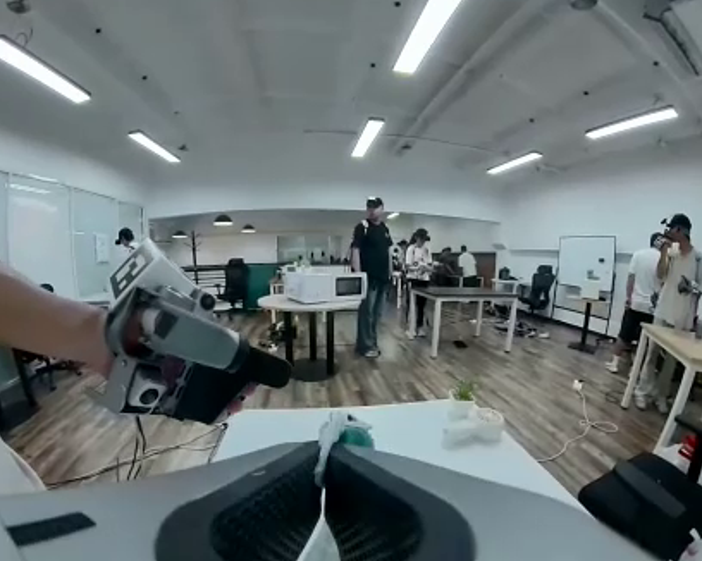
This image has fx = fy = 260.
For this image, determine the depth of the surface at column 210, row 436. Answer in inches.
55.3 in.
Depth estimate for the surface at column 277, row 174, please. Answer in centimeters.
491.7 cm.
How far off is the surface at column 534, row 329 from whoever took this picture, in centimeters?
393.7 cm.
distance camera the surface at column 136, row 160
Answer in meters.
4.076 m.
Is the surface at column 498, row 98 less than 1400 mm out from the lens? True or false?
False.
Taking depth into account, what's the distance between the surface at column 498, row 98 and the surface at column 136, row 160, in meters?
6.317 m.
